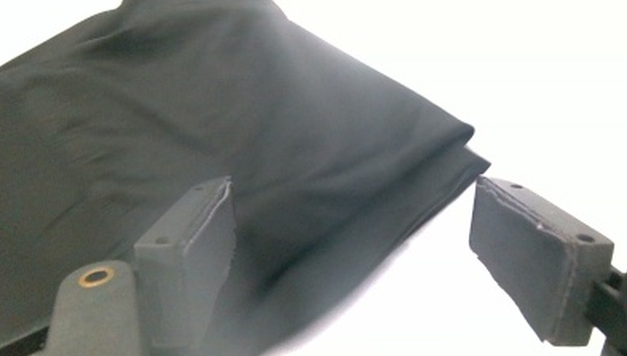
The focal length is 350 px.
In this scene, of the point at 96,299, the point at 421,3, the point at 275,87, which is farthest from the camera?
the point at 421,3

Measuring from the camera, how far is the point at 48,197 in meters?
0.156

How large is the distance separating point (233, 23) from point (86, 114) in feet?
0.300

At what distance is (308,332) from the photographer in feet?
0.326

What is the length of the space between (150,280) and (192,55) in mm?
158

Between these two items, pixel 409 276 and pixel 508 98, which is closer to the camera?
pixel 409 276

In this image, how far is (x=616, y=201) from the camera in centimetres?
13.0

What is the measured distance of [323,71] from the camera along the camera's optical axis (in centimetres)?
16.8

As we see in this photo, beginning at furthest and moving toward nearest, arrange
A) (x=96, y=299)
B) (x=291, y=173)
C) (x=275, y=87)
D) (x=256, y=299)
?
1. (x=275, y=87)
2. (x=291, y=173)
3. (x=256, y=299)
4. (x=96, y=299)

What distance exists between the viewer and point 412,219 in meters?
0.116

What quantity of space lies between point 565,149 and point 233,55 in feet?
0.539

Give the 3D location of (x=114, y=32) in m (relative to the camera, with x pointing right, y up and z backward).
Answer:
(-0.118, 0.086, -0.206)

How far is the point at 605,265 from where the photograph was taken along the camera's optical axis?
63 mm

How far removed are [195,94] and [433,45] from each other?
0.433 feet

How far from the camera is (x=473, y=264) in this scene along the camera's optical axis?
0.408 ft

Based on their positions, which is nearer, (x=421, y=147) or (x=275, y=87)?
(x=421, y=147)

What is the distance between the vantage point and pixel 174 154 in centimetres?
16.4

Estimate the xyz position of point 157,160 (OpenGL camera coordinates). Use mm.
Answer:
(-73, 8, -163)

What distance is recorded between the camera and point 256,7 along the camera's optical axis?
7.69 inches

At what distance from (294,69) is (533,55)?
0.128 m

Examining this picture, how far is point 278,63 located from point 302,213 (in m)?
0.090

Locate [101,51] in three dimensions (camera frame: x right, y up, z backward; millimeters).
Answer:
(-122, 73, -201)
